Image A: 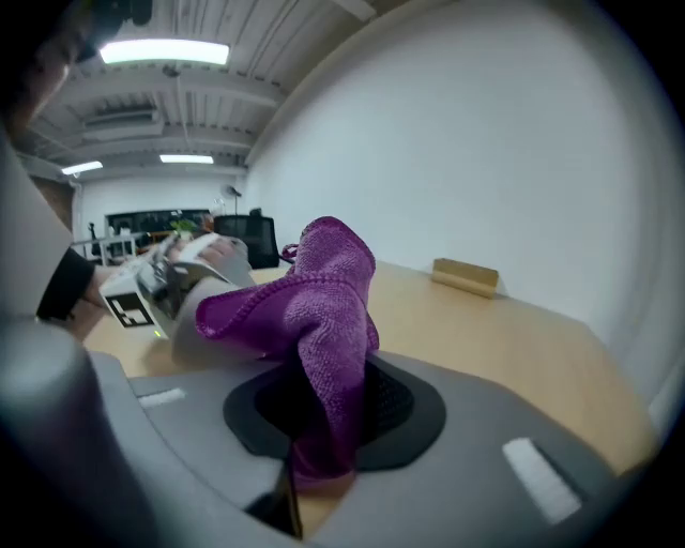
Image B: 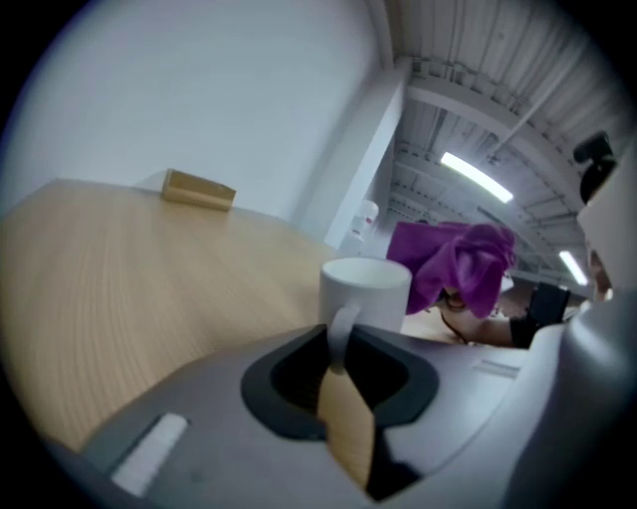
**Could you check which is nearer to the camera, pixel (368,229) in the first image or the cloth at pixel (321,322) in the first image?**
The cloth at pixel (321,322) in the first image

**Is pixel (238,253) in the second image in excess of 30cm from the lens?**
No

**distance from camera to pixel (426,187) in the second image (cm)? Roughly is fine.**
327cm

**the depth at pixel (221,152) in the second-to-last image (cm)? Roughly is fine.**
260cm

